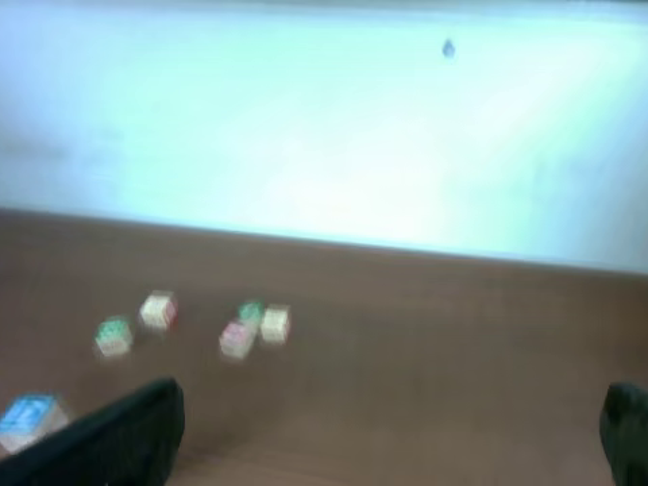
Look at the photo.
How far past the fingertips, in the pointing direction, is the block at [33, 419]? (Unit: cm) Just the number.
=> 17.0
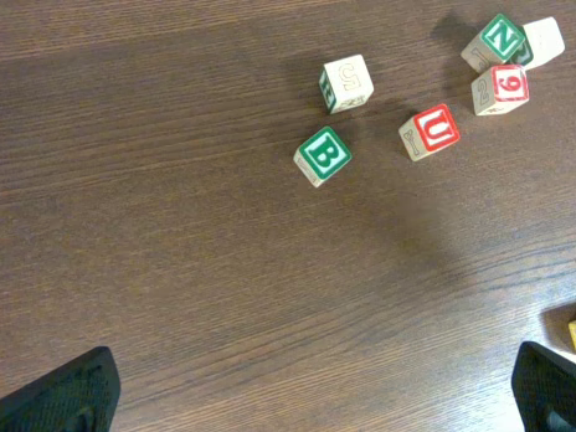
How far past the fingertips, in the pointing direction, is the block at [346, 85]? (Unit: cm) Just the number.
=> 24.3
